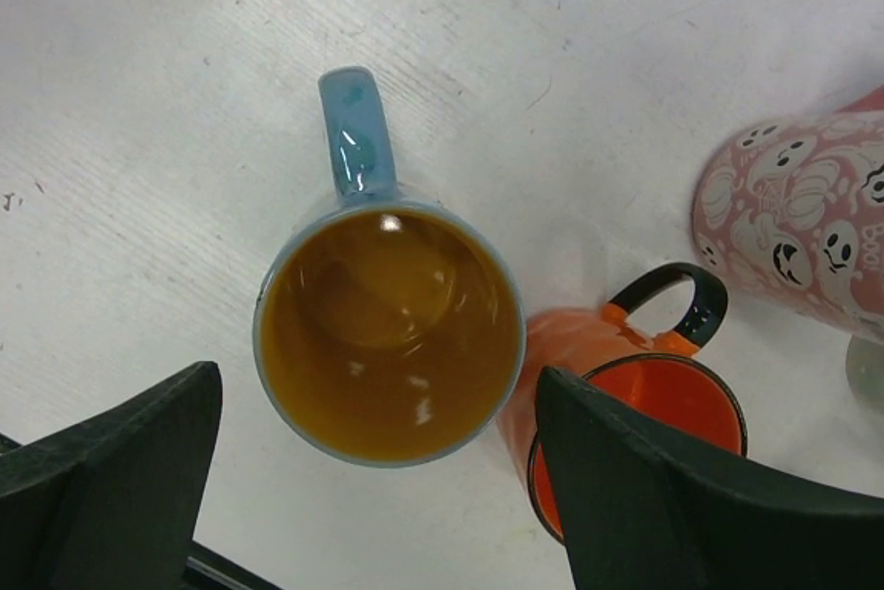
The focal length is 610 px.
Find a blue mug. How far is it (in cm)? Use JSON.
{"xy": [390, 323], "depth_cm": 29.4}
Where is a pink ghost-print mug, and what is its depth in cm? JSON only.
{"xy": [789, 194], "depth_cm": 22.8}
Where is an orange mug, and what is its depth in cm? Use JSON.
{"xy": [688, 389], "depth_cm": 25.3}
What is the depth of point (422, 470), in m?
0.32
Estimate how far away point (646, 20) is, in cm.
27.4
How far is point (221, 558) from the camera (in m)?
0.33
